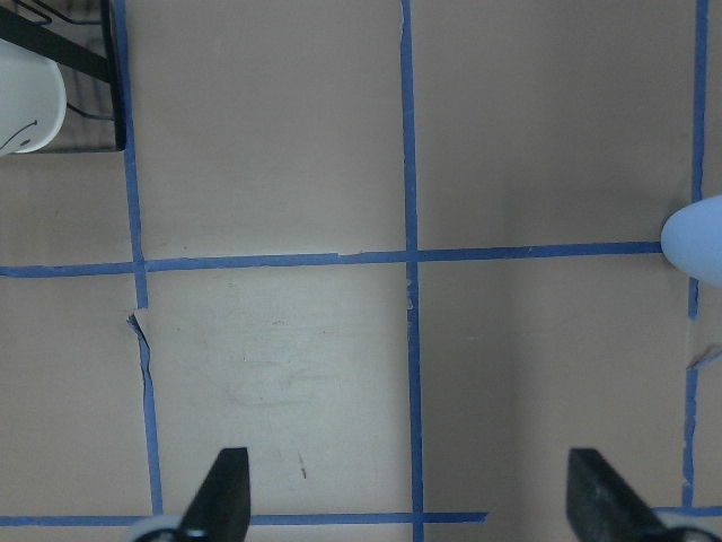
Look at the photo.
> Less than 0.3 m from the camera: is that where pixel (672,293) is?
no
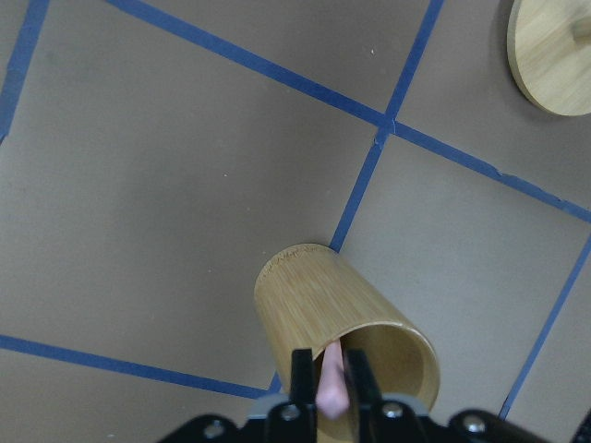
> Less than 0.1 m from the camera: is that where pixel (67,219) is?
no
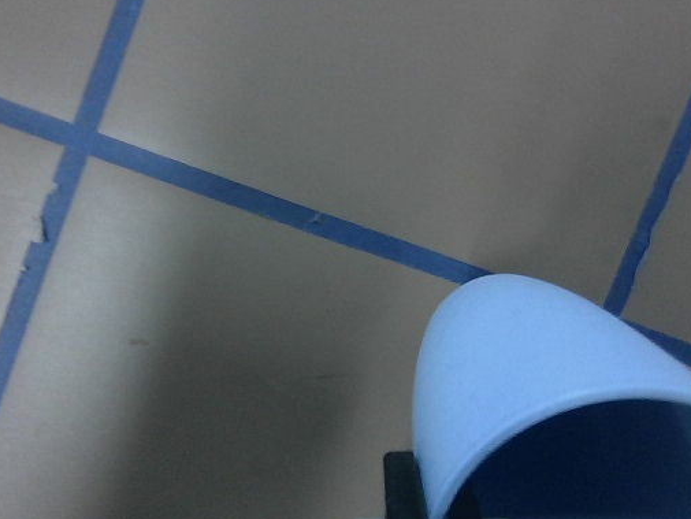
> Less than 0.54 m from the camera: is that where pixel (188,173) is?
yes
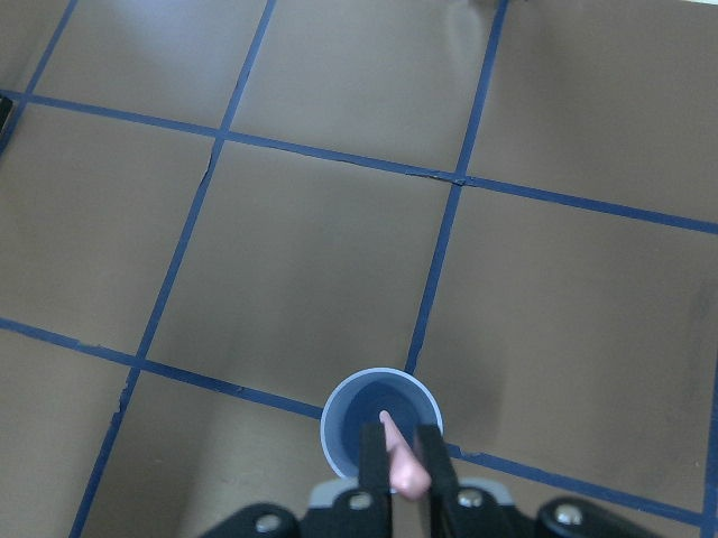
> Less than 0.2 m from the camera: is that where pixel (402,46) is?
no
